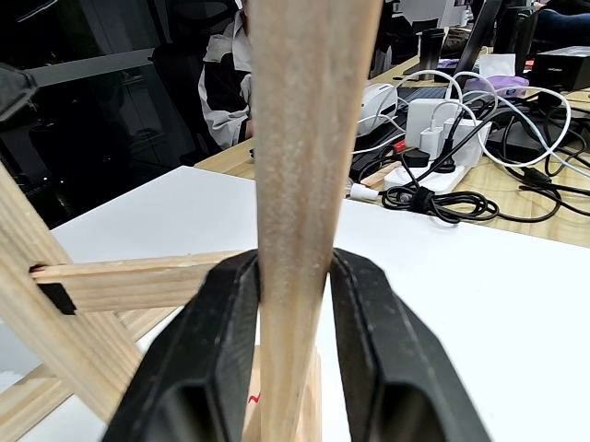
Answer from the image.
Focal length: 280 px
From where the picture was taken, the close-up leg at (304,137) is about 6.8cm away.
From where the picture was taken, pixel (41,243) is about 13.8cm away.
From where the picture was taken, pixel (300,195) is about 7.4cm away.
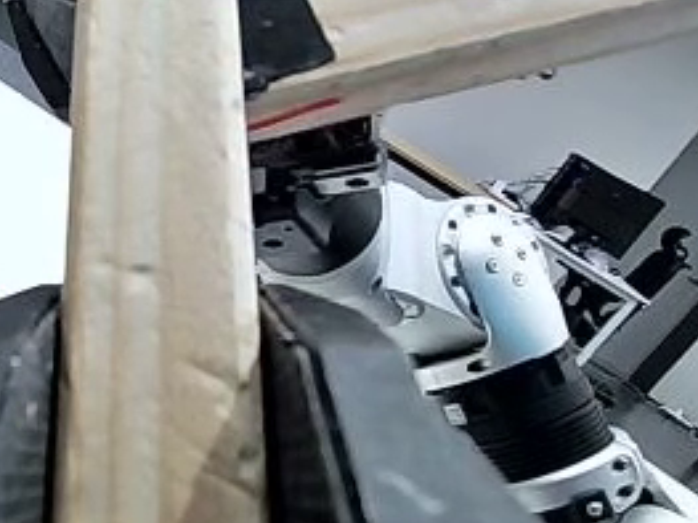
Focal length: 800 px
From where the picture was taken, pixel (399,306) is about 30.5cm away.
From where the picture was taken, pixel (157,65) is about 9.4cm away.
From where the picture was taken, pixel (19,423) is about 6.4cm away.
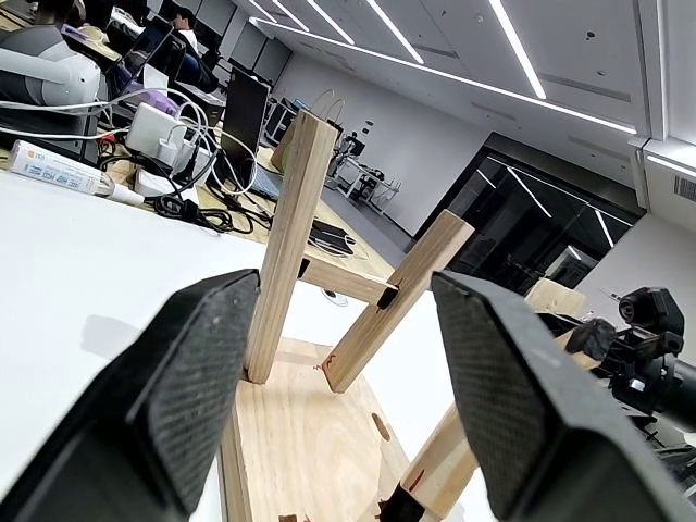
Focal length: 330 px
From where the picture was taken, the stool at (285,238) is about 22.5cm away.
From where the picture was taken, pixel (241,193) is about 76.7cm away.
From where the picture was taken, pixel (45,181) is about 37.4cm away.
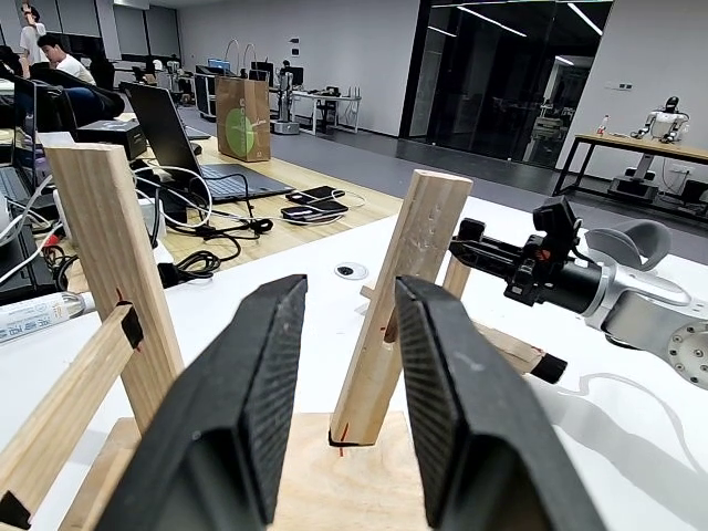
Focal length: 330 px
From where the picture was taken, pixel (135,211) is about 20.4cm away.
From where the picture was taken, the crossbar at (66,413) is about 15.3cm away.
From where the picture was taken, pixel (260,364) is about 6.2cm away.
